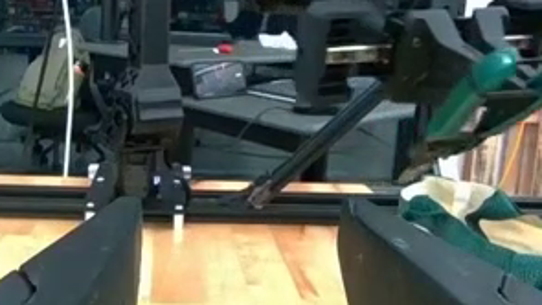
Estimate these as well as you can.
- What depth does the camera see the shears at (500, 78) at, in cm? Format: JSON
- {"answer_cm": 34.4}
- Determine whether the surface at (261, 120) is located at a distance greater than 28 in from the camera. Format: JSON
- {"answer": true}
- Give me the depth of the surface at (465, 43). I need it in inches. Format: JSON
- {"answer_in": 15.3}
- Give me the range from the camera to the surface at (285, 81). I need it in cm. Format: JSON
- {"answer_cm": 136.7}
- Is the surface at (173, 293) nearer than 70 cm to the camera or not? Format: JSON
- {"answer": true}
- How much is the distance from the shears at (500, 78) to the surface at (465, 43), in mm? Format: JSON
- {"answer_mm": 52}
